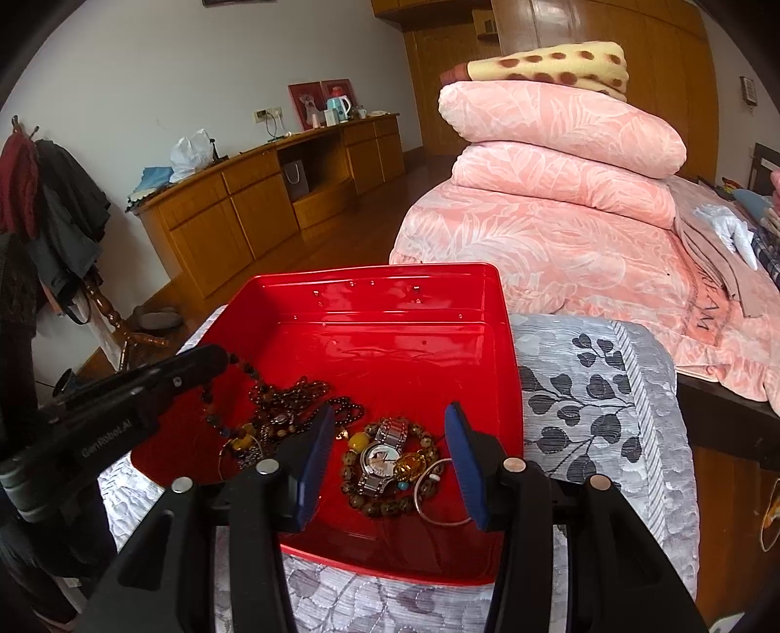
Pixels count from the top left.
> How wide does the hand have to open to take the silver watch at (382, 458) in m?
About 0.022 m.
